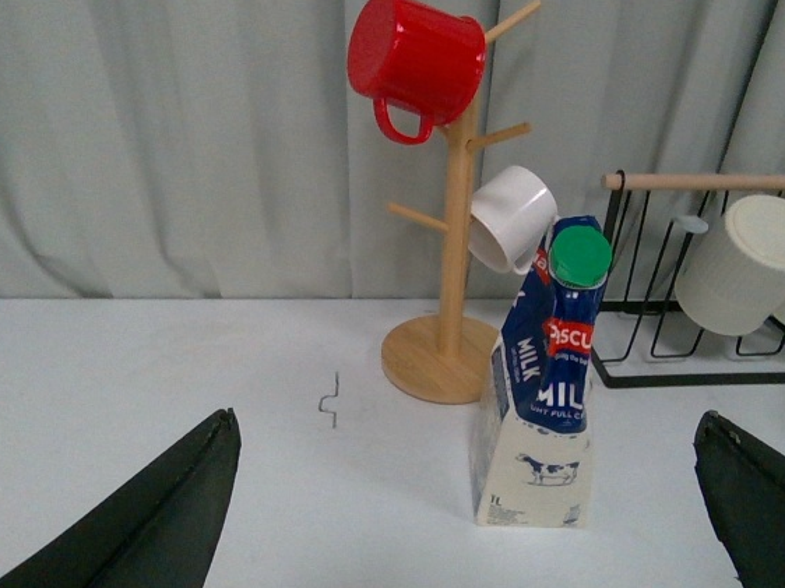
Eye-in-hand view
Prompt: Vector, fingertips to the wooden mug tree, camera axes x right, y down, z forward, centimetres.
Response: (1.9, 3.2, 41.6)

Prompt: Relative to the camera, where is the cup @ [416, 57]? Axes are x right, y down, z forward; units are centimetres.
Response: (0.6, -14.7, 33.9)

